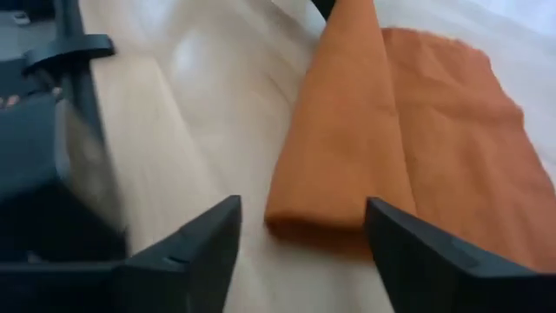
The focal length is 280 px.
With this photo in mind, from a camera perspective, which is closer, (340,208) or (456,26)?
(340,208)

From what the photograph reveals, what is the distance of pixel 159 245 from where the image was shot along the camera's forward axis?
0.219ft

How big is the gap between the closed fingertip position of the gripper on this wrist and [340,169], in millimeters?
37

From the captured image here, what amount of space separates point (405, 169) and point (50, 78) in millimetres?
241

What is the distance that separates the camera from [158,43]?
0.24 metres

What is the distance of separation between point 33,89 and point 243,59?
0.483 ft

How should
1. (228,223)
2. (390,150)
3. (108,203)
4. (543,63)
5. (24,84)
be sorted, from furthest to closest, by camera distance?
(543,63) > (24,84) > (390,150) > (108,203) > (228,223)

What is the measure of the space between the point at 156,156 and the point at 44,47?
142mm

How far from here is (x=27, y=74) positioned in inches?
7.88

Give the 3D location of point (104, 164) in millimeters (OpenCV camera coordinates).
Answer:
(-78, 3, 127)

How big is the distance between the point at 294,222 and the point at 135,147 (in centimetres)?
10.0

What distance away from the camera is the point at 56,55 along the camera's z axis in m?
0.20

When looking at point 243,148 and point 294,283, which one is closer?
point 294,283

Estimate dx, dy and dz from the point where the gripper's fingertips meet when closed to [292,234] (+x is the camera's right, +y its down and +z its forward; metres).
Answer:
(-0.004, 0.016, 0.019)

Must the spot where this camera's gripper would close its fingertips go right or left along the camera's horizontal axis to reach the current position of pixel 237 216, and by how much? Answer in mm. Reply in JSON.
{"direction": "left", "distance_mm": 24}

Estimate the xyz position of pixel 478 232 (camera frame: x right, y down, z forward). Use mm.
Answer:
(96, 36, 135)

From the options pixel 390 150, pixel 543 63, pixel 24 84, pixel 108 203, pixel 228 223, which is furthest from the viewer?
pixel 543 63

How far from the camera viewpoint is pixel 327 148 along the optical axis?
0.14 m

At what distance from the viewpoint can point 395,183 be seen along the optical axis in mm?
138

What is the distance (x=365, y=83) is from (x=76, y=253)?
168mm

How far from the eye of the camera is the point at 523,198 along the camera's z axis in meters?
0.15

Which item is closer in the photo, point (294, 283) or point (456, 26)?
point (294, 283)

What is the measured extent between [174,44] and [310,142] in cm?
16.2

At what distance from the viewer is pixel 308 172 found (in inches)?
5.28

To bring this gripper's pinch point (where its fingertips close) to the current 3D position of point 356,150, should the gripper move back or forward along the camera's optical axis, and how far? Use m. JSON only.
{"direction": "forward", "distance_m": 0.037}

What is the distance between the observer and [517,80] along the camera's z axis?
0.737 ft

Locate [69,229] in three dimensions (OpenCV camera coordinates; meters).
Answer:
(-0.068, 0.023, 0.092)
